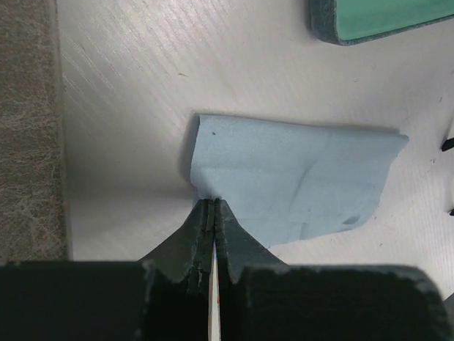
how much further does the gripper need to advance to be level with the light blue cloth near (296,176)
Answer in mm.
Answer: Around 27 millimeters to go.
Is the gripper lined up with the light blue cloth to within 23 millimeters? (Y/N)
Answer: N
